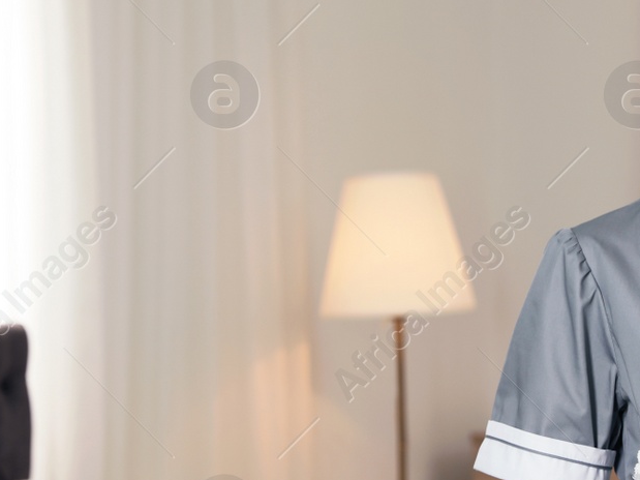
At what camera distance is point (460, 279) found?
4069 mm

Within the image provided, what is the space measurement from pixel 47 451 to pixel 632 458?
2.51 metres

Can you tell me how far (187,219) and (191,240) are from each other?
0.17 feet

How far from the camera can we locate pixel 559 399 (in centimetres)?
117

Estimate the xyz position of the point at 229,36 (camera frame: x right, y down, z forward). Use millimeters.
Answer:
(-225, -505, 3898)

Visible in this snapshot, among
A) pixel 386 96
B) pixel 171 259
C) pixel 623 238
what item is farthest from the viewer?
pixel 386 96

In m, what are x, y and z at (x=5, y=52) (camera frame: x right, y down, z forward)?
(-0.68, -0.41, 3.43)

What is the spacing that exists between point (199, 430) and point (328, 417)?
54 cm

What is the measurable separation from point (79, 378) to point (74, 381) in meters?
0.01

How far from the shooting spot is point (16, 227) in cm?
342

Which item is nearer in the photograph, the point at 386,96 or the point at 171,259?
the point at 171,259

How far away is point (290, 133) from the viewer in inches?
160

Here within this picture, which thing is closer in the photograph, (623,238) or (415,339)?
(623,238)

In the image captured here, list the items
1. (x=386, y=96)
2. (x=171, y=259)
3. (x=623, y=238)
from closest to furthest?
(x=623, y=238) < (x=171, y=259) < (x=386, y=96)

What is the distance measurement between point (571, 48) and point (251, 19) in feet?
4.19

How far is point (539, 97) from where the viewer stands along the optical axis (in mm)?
4860

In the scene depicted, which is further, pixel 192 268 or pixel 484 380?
pixel 484 380

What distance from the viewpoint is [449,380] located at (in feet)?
15.4

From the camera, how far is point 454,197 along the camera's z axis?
4710 mm

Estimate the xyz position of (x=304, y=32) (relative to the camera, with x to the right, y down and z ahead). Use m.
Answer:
(-0.04, -0.55, 4.16)

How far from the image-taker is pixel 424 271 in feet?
13.0

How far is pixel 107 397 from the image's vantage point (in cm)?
356

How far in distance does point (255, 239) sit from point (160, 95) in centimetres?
46
